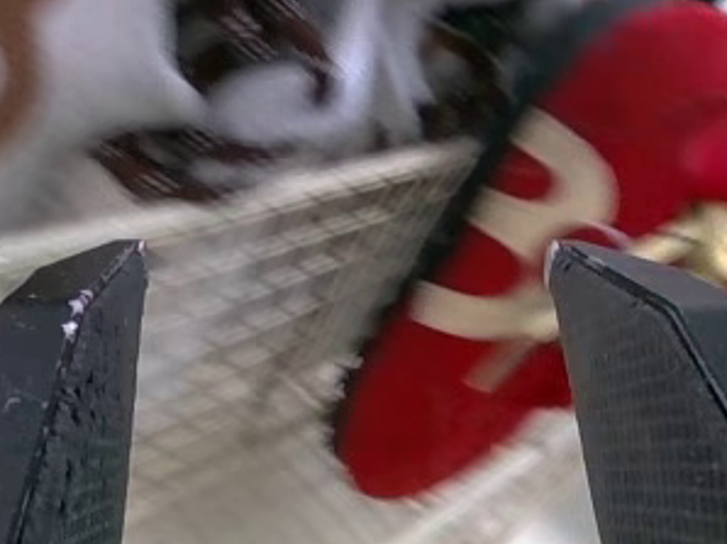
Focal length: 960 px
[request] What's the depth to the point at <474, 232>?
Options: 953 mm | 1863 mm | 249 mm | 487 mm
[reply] 249 mm
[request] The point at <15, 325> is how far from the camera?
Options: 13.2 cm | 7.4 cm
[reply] 7.4 cm
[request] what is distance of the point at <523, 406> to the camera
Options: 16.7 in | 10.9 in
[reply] 10.9 in
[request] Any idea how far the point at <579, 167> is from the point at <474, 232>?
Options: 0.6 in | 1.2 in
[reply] 1.2 in
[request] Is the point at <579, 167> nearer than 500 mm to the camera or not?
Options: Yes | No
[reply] Yes
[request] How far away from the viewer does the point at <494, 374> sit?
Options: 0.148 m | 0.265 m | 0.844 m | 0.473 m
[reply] 0.265 m
